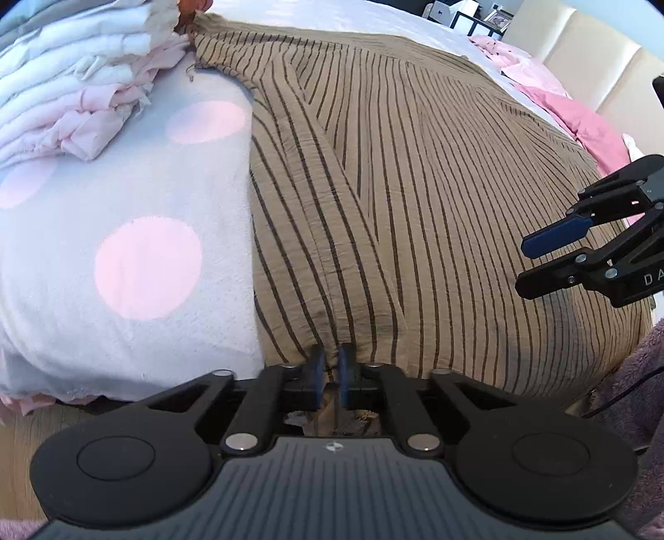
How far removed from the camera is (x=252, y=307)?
0.528ft

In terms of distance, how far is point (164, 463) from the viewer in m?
0.046

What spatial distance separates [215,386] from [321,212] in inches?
5.40

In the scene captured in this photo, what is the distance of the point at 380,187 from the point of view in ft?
0.775

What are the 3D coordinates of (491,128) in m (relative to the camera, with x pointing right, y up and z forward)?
(0.228, 0.208, 0.364)

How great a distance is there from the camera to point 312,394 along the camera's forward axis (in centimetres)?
8.6

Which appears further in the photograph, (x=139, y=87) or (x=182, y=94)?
(x=182, y=94)

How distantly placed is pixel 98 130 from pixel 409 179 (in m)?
0.268

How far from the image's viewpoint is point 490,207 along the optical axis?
267 mm

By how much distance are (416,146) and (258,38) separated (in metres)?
0.296

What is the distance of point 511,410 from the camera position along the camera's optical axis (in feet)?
0.203

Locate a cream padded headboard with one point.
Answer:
[581,62]

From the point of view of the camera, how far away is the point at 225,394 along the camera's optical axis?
7.9 centimetres

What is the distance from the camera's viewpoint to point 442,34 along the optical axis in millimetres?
927

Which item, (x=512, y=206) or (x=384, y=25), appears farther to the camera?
(x=384, y=25)

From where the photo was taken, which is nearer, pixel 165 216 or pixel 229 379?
pixel 229 379

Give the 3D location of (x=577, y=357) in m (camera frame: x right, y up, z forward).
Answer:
(0.220, -0.075, 0.204)

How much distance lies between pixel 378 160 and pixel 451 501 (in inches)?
10.28
